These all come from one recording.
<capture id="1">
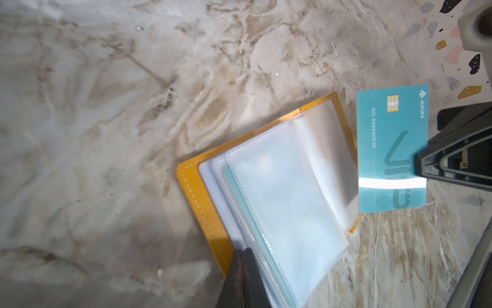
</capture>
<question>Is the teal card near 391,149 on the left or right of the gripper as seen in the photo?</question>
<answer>Right.</answer>
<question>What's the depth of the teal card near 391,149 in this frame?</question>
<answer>0.132 m.</answer>
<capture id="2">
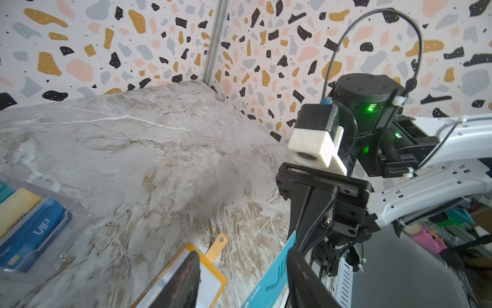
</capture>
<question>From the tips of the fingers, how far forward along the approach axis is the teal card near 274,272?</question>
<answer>0.031 m.</answer>
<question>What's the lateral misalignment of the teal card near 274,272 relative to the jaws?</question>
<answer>0.028 m to the right.</answer>
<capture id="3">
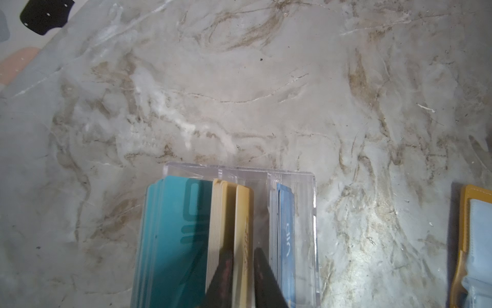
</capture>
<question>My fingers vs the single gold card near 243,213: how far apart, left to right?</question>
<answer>0.002 m to the right.</answer>
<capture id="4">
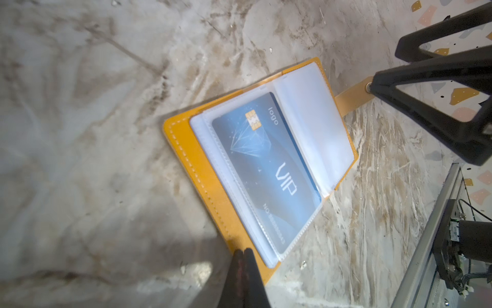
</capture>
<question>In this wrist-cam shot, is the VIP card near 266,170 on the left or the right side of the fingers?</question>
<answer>Right.</answer>
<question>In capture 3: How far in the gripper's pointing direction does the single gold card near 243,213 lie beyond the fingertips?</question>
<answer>0.025 m.</answer>
